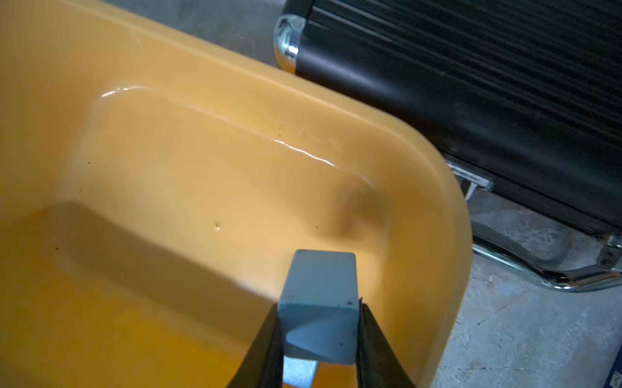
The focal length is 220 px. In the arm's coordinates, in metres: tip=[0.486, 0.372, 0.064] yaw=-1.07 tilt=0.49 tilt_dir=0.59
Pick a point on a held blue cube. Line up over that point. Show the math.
Held blue cube: pixel (320, 285)
Going straight down, the gripper lands at: (317, 316)
Gap right in the image: about 0.002 m
Gap up in the image: about 0.016 m
Image right, in the arm's axes = (cos(yaw), sin(yaw)) = (cos(-1.07), sin(-1.07)) = (0.480, -0.877)
Image up, in the arm's axes = (-sin(yaw), cos(yaw)) = (0.877, 0.480)
Move = gap right * image right + gap up * image up = 0.002 * (0.480, -0.877) + 0.016 * (0.877, 0.480) = (0.015, 0.006) m
Target = tip + move = (0.486, 0.372) + (0.015, 0.006) = (0.501, 0.378) m
Length of the move = sqrt(0.015^2 + 0.006^2) = 0.016 m
Lined up to begin with (within 0.02 m)? 0.016 < 0.02, so yes
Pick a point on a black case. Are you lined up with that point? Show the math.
Black case: pixel (470, 84)
Going straight down, the gripper lands at: (317, 316)
Gap right in the image: about 0.055 m
Gap up in the image: about 0.086 m
Image right, in the arm's axes = (cos(yaw), sin(yaw)) = (cos(-1.07), sin(-1.07)) = (0.480, -0.877)
Image up, in the arm's axes = (-sin(yaw), cos(yaw)) = (0.877, 0.480)
Move = gap right * image right + gap up * image up = 0.055 * (0.480, -0.877) + 0.086 * (0.877, 0.480) = (0.102, -0.007) m
Target = tip + move = (0.486, 0.372) + (0.102, -0.007) = (0.588, 0.365) m
Length of the move = sqrt(0.102^2 + (-0.007)^2) = 0.102 m
Lined up (within 0.02 m)? 0.102 >= 0.02, so no
